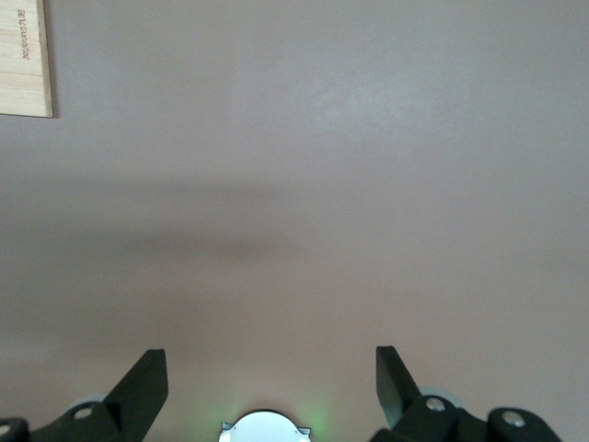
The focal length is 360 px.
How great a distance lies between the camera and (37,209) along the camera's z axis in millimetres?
618

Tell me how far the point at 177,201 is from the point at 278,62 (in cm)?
28.6

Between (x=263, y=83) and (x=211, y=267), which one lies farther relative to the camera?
(x=211, y=267)

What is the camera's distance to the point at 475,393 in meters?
0.697

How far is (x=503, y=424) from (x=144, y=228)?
2.048 feet

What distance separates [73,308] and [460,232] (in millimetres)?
723

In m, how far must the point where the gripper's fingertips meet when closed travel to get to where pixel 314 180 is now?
0.464

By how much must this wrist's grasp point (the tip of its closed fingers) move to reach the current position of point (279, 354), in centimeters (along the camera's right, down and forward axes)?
(-2.3, 19.2, 51.6)

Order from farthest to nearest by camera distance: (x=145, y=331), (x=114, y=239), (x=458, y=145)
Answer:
(x=145, y=331)
(x=114, y=239)
(x=458, y=145)

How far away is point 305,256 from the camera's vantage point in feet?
2.088

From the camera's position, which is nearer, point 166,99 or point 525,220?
point 166,99

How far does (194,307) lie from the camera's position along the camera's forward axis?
0.659m

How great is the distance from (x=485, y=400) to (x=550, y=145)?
497 mm

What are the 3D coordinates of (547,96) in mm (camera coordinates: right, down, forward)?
(406, -205, 572)

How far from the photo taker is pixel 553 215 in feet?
2.022

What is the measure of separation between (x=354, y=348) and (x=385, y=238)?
0.731 feet

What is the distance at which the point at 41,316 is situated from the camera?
664 mm

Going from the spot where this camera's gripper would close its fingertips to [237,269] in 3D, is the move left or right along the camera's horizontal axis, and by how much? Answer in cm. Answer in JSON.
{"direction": "left", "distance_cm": 9.5}

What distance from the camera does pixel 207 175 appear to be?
0.606 meters

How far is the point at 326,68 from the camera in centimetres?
56.6

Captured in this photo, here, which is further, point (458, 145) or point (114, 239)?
point (114, 239)

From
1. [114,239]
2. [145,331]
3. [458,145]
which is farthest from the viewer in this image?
[145,331]

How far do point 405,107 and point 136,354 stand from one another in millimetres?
664

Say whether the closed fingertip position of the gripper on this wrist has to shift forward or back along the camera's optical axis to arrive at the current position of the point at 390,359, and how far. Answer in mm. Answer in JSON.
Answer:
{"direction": "back", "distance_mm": 30}

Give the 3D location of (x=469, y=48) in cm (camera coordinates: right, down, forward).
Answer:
(27.3, -27.5, 55.7)

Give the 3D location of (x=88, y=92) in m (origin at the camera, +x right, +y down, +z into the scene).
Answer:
(-0.340, -0.212, 0.576)

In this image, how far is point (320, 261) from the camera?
0.639 metres
